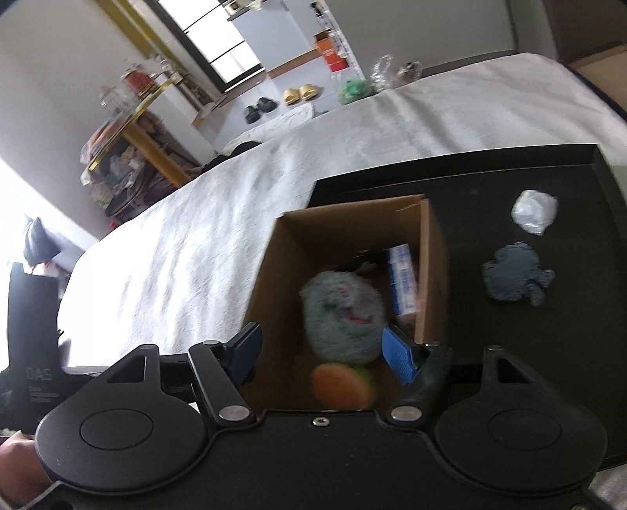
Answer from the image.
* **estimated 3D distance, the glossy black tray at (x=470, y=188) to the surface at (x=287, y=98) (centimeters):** 171
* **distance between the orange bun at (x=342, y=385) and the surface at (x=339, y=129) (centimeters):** 44
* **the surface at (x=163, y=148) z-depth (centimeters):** 131
